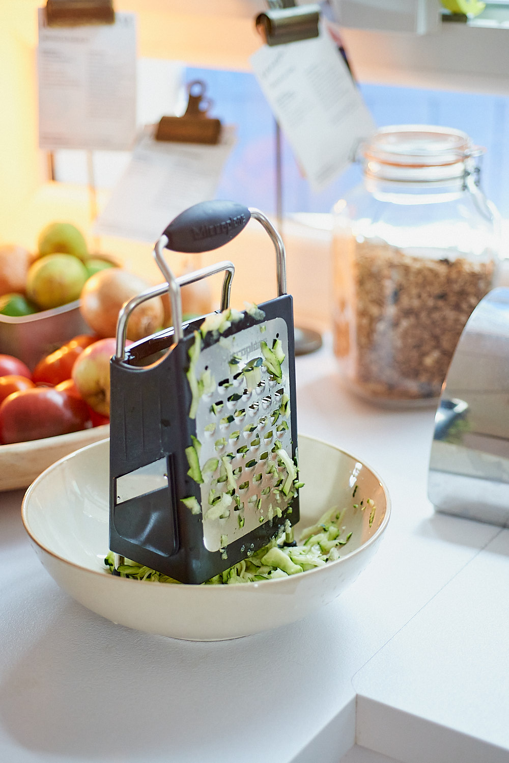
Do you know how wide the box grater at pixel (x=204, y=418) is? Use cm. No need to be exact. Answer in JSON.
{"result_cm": 12}
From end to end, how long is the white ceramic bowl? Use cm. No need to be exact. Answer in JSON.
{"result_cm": 22}
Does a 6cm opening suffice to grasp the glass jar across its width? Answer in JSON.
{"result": false}
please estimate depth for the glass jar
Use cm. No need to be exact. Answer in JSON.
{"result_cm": 114}
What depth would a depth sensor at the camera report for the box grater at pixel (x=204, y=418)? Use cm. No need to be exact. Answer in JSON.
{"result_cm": 75}
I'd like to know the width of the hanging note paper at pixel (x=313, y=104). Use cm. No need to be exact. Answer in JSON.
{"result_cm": 8}
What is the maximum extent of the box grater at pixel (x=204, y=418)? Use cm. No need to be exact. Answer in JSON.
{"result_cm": 24}
